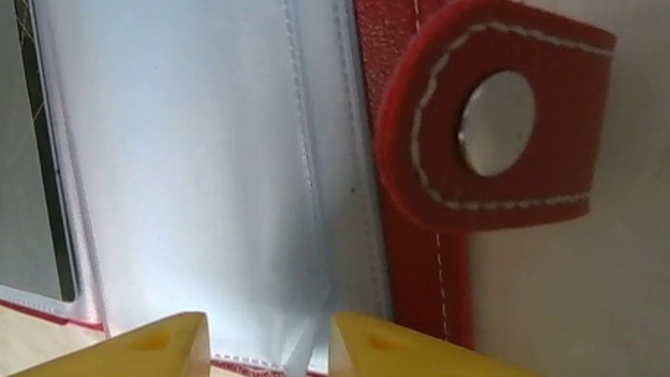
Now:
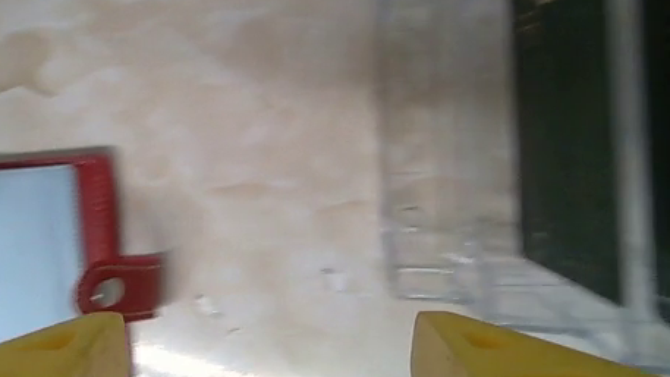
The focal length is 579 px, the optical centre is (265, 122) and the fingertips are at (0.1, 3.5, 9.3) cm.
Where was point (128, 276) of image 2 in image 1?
[541, 73]
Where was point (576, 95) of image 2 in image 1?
out of view
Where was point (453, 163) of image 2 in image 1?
out of view
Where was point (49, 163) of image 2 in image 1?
out of view
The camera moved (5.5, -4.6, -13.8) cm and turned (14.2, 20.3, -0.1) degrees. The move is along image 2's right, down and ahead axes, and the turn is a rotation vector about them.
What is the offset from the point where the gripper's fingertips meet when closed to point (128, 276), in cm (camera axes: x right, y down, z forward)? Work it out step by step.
In image 1: (541, 73)
Lens distortion: small
Corrected for the turn = (541, 73) rotated by (-14.2, -20.3, 0.1) degrees = (318, 217)
Parallax in x = 318 - 128 = 190 px
Pixels from centre = 318 - 265 = 53 px
Depth = (focal length * move right - pixels from centre * move ahead) / parallax = (579 * 5.5 - 53 * (-13.8)) / 190 = (3184.5 - (-731.4)) / 190 = 3915.9 / 190 = 20.6 cm
Right of the camera = (x - centre x) * depth / focal length = (128 - 265) * 20.6 / 579 = -4.9 cm
Down from the camera = (y - centre y) * depth / focal length = (276 - 122) * 20.6 / 579 = 5.5 cm
Offset = (right, down, depth) - fingertips = (-4.9, 5.5, 20.6) - (0.1, 3.5, 9.3) = (-5.0, 2.0, 11.3) cm
If I closed now, would that point be between the fingertips? no
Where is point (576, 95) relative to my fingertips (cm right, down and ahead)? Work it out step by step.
In image 1: out of view, so can't triangulate
Depth by eye ≈ 14.6 cm
Right of the camera = (x - centre x) * depth / focal length = (576 - 265) * 14.6 / 579 = 7.8 cm
Down from the camera = (y - centre y) * depth / focal length = (95 - 122) * 14.6 / 579 = -0.7 cm
Offset = (right, down, depth) - fingertips = (7.8, -0.7, 14.6) - (0.1, 3.5, 9.3) = (7.7, -4.2, 5.3) cm
If I closed now, would that point be between the fingertips? no
